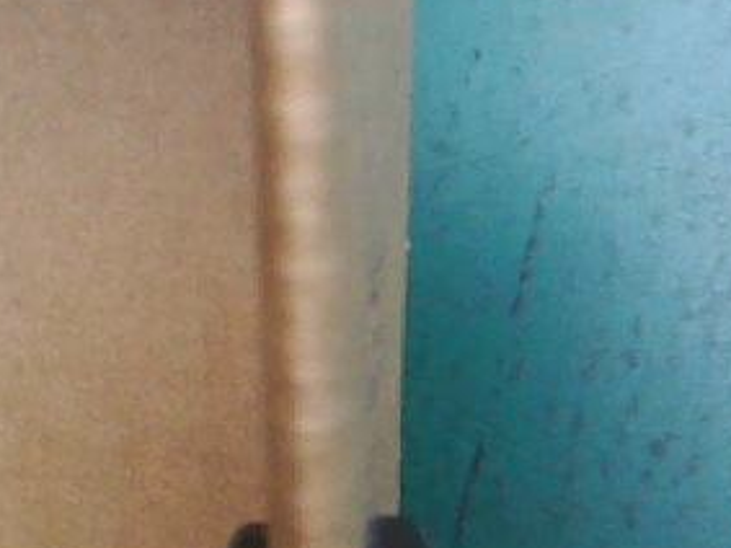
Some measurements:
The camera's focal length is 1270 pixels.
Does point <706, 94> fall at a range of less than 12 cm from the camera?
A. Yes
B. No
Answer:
B
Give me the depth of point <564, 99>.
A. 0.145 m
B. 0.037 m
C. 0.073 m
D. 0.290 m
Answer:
D
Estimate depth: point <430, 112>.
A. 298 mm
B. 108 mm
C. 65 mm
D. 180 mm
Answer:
A
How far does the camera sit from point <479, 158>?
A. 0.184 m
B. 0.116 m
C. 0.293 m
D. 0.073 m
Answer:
C
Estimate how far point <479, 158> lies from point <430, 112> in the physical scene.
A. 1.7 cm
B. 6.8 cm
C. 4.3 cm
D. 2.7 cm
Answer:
A
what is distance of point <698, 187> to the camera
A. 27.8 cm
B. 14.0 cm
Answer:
A
